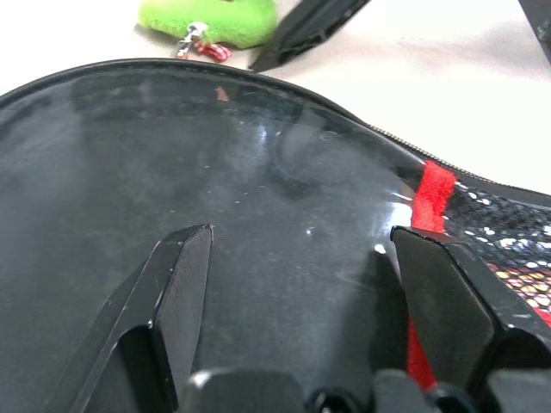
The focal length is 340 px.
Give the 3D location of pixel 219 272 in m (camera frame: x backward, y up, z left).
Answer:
(-0.104, -0.020, 0.017)

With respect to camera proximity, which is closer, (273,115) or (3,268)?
(3,268)

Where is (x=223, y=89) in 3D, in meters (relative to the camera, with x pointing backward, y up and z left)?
(-0.145, 0.051, 0.022)

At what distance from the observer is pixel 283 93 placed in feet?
0.47

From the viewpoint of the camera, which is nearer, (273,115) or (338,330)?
(338,330)

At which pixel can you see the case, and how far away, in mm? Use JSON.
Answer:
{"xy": [215, 206], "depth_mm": 118}

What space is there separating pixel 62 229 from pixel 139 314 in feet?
0.22

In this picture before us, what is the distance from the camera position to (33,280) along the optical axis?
3.85 inches

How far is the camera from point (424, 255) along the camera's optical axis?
85 mm

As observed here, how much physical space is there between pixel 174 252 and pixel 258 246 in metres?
0.04

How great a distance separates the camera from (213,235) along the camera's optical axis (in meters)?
0.11

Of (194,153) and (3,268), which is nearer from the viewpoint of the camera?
(3,268)

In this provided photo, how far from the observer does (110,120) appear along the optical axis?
0.14 meters

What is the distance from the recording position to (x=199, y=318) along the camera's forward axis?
89 millimetres

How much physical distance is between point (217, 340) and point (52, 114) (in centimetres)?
11.0

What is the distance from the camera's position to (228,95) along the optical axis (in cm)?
14.4

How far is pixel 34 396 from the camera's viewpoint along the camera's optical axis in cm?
8.2

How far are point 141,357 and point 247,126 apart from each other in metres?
0.10
